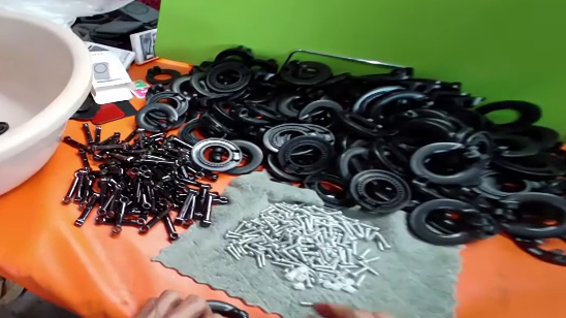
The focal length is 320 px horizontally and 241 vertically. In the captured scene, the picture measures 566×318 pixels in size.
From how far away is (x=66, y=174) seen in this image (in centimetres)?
33.0

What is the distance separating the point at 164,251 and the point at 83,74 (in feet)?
0.799

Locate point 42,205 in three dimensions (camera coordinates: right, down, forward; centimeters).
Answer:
(-23.6, 6.5, 28.7)

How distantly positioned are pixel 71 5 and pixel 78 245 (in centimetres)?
48.6

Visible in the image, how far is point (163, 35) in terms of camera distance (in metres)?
0.534

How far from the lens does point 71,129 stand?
1.279 ft

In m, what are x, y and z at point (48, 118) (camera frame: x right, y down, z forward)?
(-0.169, -0.048, 0.217)

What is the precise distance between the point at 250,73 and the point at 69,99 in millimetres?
316

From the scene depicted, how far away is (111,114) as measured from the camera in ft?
1.438

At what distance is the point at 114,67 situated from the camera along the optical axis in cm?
47.2

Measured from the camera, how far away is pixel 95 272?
264mm

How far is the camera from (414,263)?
0.418 m

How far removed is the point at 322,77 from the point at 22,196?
1.457 ft

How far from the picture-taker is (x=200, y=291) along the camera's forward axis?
0.296 m

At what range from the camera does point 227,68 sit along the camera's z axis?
0.512m

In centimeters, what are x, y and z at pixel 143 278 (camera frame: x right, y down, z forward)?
(-11.2, 14.8, 28.1)
